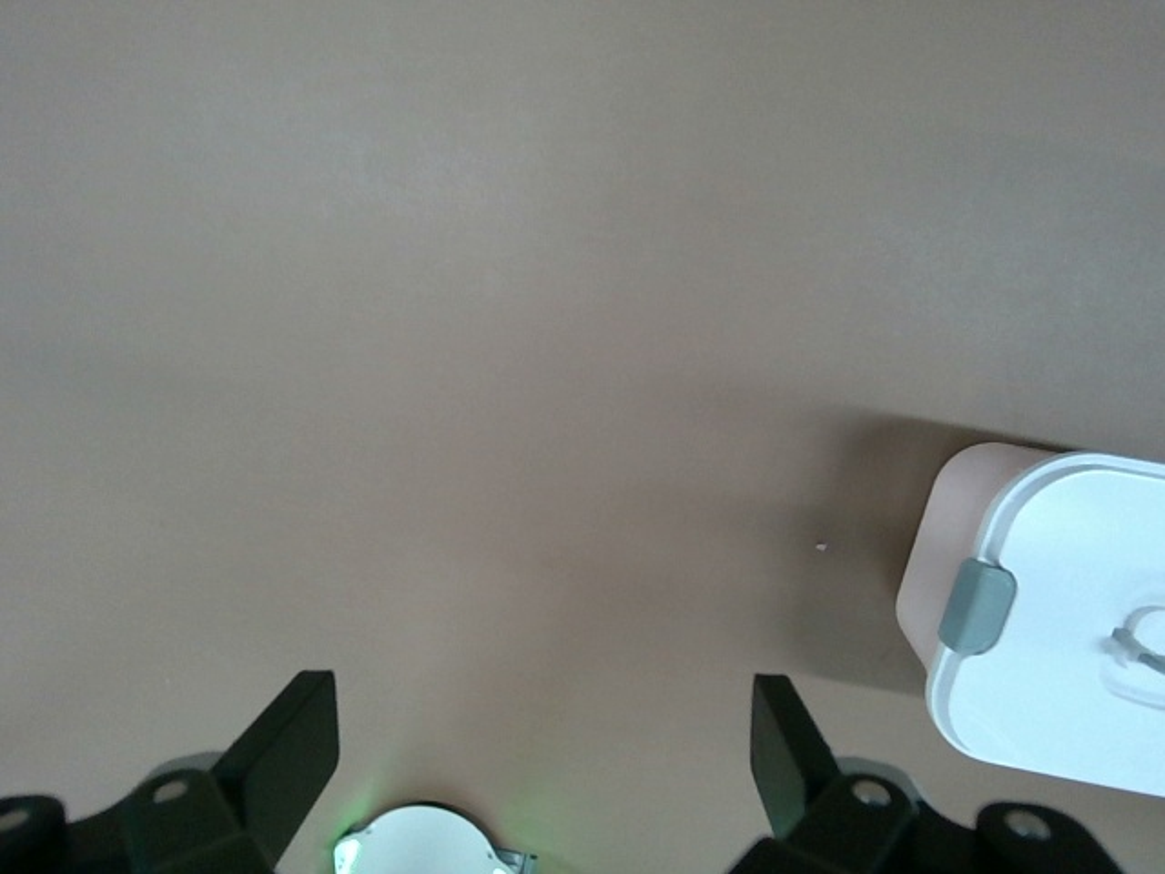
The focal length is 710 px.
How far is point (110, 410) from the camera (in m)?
0.628
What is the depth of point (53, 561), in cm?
66.5
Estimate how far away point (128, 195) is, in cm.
58.3
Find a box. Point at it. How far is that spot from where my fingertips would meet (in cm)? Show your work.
Where the fingertips would meet: pixel (544, 711), depth ~ 16.4 cm
Box: pixel (1047, 629), depth ~ 47.9 cm
Ahead = object depth - fingertip depth = 47.9 - 16.4 = 31.5 cm
Right of the fingertips ~ 32.5 cm
Down from the fingertips ~ 6.4 cm
Distance = sqrt(ahead**2 + right**2 + down**2) = sqrt(31.5**2 + 32.5**2 + 6.4**2) = 45.7 cm
